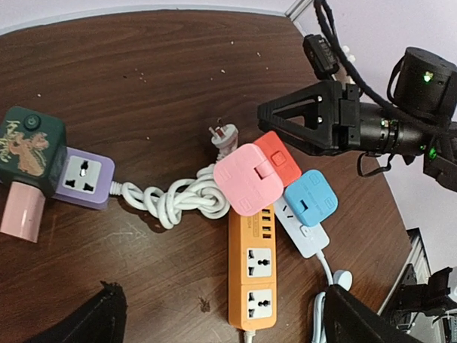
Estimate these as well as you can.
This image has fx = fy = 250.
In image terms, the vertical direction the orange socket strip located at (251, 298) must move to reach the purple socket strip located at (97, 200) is up.
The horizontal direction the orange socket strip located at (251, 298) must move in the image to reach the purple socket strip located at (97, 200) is left.
